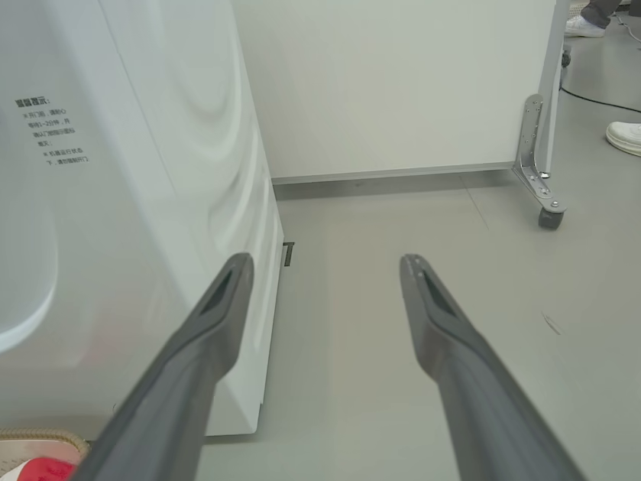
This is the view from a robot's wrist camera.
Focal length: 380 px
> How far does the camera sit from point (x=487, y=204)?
Looks like 87.2 cm.
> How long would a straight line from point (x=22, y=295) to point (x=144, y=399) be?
About 36.8 cm apart.
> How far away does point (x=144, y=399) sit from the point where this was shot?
About 6.2 cm from the camera.
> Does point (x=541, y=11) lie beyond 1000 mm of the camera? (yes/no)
no
